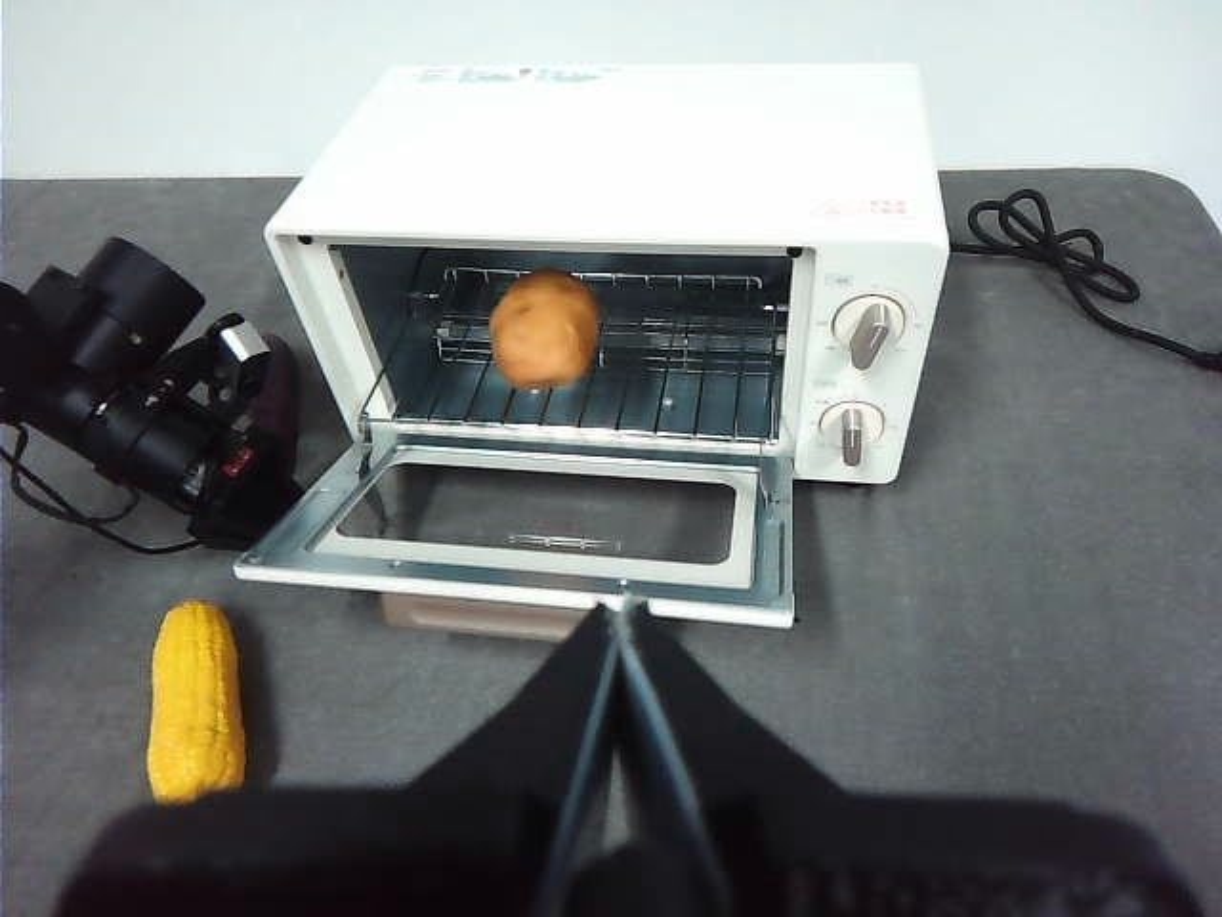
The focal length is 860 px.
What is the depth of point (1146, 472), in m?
0.575
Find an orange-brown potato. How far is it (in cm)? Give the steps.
Position in the image: (547, 329)
Opposite edges: (537, 270), (552, 387)
Size in the image = √((552 − 537)² + (387 − 270)²) = 118 px
True size ≈ 7.4 cm
Depth = focal length × true size / size in the image = 860 × 7.4 / 118 = 53.9 cm
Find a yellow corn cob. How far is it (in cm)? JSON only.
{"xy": [195, 702], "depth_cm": 45.2}
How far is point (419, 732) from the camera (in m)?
0.473
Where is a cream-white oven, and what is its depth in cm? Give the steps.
Position in the image: (629, 153)
Opposite edges: (314, 351), (927, 351)
Size in the image = 927 − 314 = 613 px
True size ≈ 36.0 cm
Depth = focal length × true size / size in the image = 860 × 36.0 / 613 = 50.5 cm
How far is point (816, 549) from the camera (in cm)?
54.5
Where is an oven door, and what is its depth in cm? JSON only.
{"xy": [514, 575], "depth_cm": 45.7}
